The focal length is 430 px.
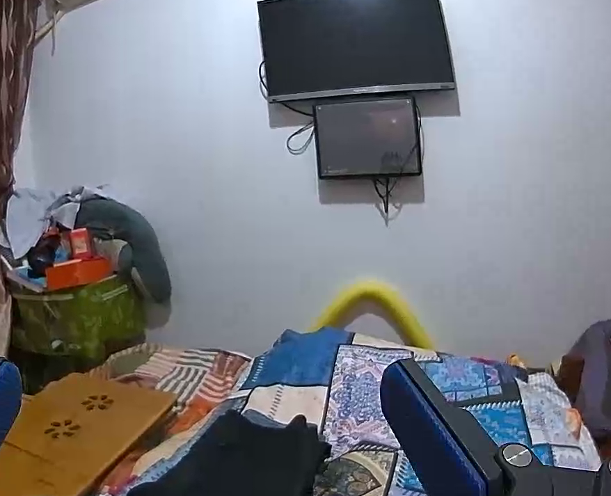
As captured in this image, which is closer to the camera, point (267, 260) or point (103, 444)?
point (103, 444)

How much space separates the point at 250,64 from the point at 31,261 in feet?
4.119

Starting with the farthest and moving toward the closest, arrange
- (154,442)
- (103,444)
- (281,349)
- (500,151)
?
1. (500,151)
2. (281,349)
3. (154,442)
4. (103,444)

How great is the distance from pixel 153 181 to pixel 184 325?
66.9 centimetres

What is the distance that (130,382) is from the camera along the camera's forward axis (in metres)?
1.049

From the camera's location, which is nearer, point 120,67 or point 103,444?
point 103,444

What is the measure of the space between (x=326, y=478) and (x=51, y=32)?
7.628ft

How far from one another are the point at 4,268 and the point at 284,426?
1.467m

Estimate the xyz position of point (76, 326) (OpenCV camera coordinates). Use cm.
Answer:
(-87.2, 31.3, 147.1)

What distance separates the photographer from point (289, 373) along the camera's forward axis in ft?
2.922

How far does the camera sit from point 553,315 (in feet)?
5.094

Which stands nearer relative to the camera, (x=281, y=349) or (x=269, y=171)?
(x=281, y=349)

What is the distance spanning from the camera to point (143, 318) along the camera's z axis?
187.3 centimetres

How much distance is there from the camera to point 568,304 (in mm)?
1532

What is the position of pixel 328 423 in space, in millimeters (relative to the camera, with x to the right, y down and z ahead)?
(55, 324, 758)

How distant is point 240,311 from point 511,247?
115.9 centimetres

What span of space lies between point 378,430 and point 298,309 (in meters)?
1.061

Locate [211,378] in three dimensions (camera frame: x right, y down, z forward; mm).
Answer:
(-250, 361, 1128)

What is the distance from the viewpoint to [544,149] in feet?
4.778

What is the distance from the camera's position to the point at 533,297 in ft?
5.123

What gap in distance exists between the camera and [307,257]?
172.3cm

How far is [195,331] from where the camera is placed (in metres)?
1.879

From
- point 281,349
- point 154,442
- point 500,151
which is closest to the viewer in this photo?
point 154,442
